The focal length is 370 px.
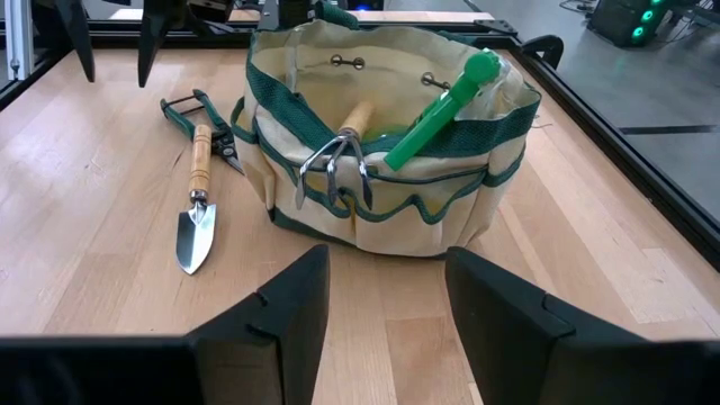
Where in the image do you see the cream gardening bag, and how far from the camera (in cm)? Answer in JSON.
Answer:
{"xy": [383, 169], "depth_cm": 21.4}

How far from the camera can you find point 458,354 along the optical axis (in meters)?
0.245

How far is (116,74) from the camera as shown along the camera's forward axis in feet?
1.676

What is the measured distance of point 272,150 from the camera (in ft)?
0.777

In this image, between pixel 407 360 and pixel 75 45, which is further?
pixel 75 45

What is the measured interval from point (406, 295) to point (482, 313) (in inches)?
7.89

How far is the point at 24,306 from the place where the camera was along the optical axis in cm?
25.6

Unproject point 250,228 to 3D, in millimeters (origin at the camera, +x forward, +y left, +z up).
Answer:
(317, 95, -23)

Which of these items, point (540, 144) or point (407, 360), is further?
point (540, 144)

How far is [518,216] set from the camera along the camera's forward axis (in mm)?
342

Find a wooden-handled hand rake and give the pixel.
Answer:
[356, 120]

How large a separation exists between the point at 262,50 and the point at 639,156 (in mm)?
401

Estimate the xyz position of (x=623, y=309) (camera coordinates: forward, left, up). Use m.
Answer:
(0.274, -0.202, -0.081)

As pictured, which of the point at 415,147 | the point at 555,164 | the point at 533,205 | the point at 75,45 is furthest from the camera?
the point at 555,164

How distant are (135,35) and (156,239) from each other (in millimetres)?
435

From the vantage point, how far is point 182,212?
320 millimetres

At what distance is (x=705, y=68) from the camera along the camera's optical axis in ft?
8.861

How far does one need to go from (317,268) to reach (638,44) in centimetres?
395.0

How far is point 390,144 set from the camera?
0.215 m
